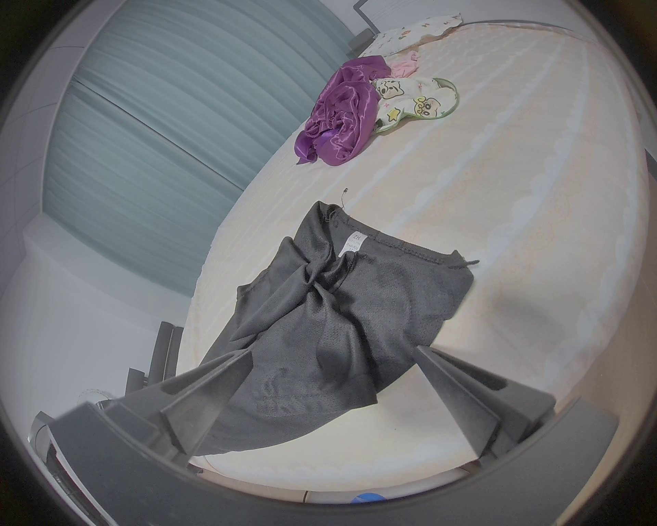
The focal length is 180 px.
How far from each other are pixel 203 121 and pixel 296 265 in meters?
1.663

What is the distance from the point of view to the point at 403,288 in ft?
0.368

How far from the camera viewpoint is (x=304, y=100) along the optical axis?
1124 mm

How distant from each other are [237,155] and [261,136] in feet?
0.857

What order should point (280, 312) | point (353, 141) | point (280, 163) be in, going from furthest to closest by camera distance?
point (280, 163)
point (353, 141)
point (280, 312)

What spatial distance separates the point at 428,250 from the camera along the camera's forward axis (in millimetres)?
118

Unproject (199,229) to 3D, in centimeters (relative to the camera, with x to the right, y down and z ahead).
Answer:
(-129.1, -34.1, 152.9)

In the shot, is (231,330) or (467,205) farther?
(231,330)

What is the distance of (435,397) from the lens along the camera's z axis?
0.076 metres

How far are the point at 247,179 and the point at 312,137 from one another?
4.473 feet

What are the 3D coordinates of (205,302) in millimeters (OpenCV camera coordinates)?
(-422, 134, 527)

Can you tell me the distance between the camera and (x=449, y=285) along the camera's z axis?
0.093 m

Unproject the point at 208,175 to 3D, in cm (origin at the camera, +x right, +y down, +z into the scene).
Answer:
(-103.4, -76.6, 126.2)

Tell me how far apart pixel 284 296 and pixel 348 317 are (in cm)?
6.7

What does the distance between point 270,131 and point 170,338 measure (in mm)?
2309

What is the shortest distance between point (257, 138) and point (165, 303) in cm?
209.6

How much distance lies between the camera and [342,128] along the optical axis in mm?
256

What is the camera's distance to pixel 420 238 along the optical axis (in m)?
0.129

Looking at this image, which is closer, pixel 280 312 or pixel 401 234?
pixel 401 234

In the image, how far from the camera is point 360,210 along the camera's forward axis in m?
0.194

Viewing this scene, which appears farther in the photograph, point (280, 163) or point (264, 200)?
point (280, 163)

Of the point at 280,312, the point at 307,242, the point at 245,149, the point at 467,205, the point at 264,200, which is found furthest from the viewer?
the point at 245,149

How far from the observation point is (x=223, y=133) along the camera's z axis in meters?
1.103
